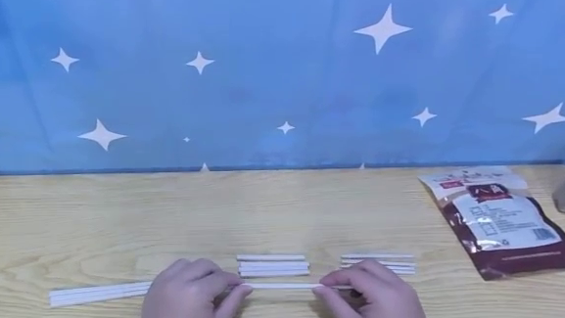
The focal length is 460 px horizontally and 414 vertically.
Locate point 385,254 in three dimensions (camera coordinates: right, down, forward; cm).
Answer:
(12.9, 13.5, 60.8)

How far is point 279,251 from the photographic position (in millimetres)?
600

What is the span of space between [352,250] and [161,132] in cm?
30.9

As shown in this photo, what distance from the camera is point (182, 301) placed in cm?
44.4

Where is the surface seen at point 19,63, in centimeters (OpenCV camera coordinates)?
(-31.4, -12.8, 52.1)

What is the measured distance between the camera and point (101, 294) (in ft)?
1.725

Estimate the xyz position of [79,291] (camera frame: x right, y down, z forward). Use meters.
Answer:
(-0.245, 0.180, 0.526)

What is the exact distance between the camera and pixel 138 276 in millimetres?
551

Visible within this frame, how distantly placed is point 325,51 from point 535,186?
1.324 ft

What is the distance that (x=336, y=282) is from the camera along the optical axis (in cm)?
51.7

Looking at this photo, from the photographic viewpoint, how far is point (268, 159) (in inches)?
27.37

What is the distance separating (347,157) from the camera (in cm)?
70.5

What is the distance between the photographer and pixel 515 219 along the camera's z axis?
652 millimetres

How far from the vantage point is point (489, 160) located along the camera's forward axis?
29.81 inches

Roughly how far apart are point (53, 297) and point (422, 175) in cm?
54.0
